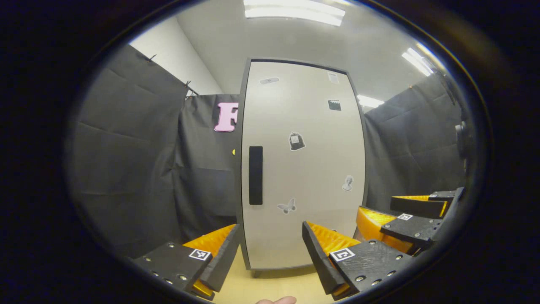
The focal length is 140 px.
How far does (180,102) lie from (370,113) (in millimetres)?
2031

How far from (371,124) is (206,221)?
76.66 inches

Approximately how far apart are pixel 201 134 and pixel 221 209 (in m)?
0.82

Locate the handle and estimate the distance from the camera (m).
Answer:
(255,175), 0.374 m

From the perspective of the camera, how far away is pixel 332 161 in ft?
1.29

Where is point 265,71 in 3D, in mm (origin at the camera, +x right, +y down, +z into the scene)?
(-14, -357, 423)

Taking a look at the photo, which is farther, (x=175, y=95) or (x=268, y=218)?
(x=175, y=95)

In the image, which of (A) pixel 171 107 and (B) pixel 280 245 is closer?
(B) pixel 280 245

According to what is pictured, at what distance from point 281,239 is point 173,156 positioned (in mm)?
1218

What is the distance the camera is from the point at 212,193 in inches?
42.96

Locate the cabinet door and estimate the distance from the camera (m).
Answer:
(301, 168), 0.387 m

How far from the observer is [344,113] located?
415mm

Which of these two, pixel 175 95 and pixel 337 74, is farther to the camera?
pixel 175 95

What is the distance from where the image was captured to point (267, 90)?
0.41 meters

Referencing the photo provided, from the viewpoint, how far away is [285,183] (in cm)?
38.1

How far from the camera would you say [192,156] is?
112.1 cm

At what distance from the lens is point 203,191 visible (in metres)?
1.08

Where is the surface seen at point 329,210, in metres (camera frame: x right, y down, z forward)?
(0.195, 0.210, 0.377)

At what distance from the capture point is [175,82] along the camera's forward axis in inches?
37.83
